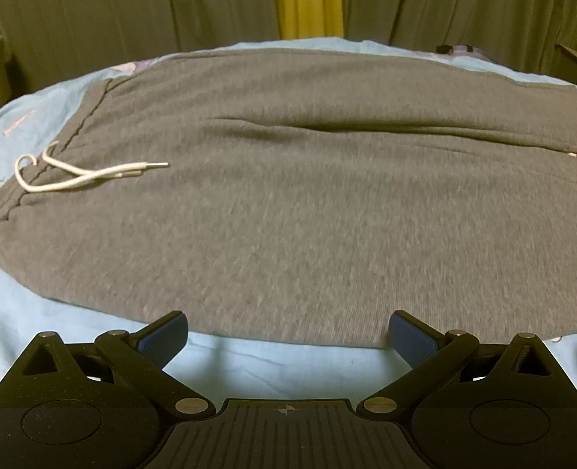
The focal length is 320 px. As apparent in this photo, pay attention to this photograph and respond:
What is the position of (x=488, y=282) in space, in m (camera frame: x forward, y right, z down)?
(0.227, 0.167, 0.040)

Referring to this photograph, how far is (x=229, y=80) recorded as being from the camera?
1.216ft

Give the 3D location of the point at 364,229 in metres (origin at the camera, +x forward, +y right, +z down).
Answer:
(0.256, 0.061, -0.004)

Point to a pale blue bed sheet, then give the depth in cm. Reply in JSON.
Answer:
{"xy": [285, 364], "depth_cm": 19.6}

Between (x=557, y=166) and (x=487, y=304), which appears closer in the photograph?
(x=487, y=304)

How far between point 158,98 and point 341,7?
918 mm

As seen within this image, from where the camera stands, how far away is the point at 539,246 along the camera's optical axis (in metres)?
0.243

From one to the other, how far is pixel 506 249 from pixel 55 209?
16.93 inches

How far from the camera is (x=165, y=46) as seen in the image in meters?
1.088

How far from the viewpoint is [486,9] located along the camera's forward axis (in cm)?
86.5

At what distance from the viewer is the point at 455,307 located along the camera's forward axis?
0.709 feet

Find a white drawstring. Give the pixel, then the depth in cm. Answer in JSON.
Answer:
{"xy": [84, 174], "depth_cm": 26.7}

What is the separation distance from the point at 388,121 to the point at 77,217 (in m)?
0.319

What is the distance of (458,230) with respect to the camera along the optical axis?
0.843ft

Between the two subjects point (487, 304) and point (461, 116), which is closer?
point (487, 304)

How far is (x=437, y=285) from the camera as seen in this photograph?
0.229 m

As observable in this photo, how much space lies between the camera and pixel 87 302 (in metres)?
0.204

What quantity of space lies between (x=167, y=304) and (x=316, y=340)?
106 mm

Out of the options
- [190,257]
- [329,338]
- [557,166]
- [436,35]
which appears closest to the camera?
[329,338]
